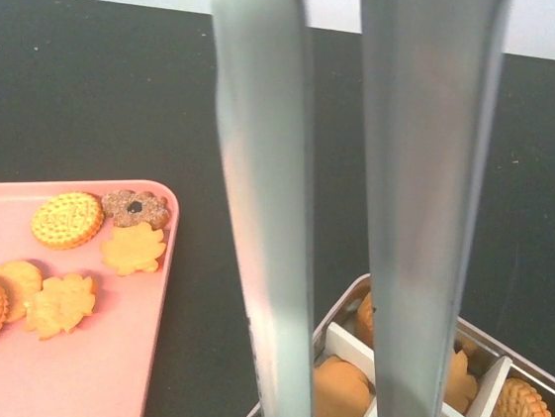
Question: Would a person facing the camera need to reach to their right to get the tray at (x=65, y=382)?
(A) no
(B) yes
Answer: B

Question: Measuring x from the photo's centre, increasing to the left, is the dark brown cookie's horizontal error negative or positive?
(A) negative
(B) positive
Answer: B

Question: Would a gripper starting at the left edge of the image have less or more risk of hitting the dark brown cookie than one at the right edge?
(A) less
(B) more
Answer: B

